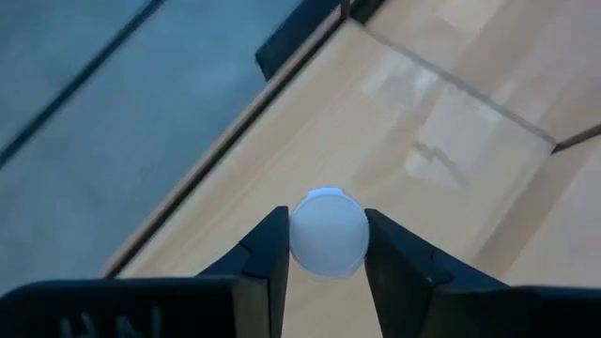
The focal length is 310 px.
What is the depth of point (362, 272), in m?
0.220
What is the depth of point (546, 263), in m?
0.246
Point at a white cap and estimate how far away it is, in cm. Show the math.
Location: (329, 220)
Endpoints: (329, 188), (329, 276)
Size in pixels = 276 - 188 = 88 px
Physical size: about 2.7 cm
Depth = focal length * physical size / size in pixels = 310 * 2.7 / 88 = 9.5 cm
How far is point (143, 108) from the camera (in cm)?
128.8
